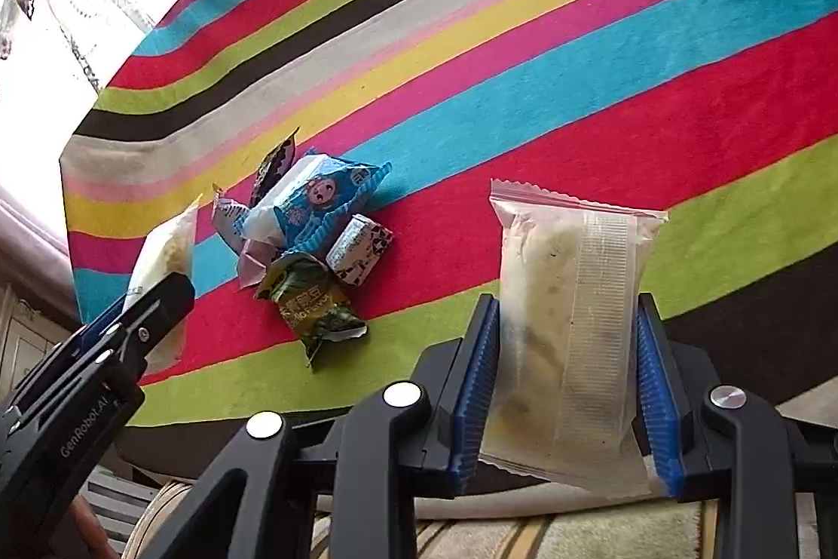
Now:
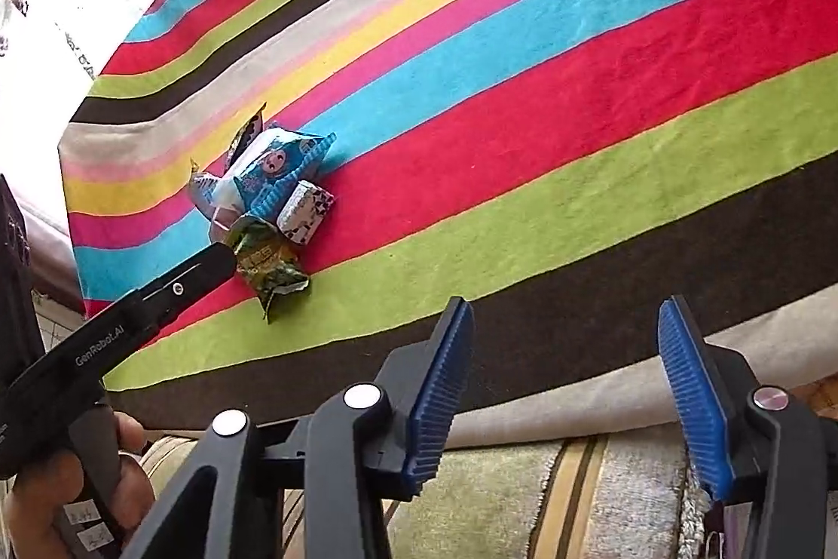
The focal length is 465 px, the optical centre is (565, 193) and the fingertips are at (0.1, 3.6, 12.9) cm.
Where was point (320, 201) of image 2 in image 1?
[378, 238]
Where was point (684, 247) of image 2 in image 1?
[814, 286]
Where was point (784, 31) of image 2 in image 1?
out of view
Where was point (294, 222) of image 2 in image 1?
[348, 261]
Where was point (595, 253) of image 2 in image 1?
[724, 297]
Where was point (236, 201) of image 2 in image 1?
[274, 233]
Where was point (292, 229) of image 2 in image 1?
[346, 269]
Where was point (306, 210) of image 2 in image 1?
[362, 248]
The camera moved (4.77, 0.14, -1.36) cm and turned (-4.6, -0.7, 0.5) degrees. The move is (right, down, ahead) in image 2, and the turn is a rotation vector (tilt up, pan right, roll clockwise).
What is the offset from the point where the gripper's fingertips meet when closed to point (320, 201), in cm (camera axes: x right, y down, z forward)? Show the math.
Match in image 1: (378, 238)
Lens distortion: too large to triangulate
Estimated depth ≈ 24.1 cm
Right of the camera ≈ -14.1 cm
Down from the camera ≈ 0.4 cm
Offset = (right, down, depth) − fingertips = (-14.1, 0.4, 24.1) − (0.1, 3.6, 12.9) = (-14.2, -3.2, 11.2) cm
Is that point where the fingertips would close? no
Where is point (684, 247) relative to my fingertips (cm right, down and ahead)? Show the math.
Match in image 1: (814, 286)
Lens distortion: too large to triangulate
Estimated depth ≈ 15.8 cm
Right of the camera ≈ 4.2 cm
Down from the camera ≈ 1.9 cm
Offset = (right, down, depth) − fingertips = (4.2, 1.9, 15.8) − (0.1, 3.6, 12.9) = (4.1, -1.7, 2.9) cm
Is that point where the fingertips would close? no
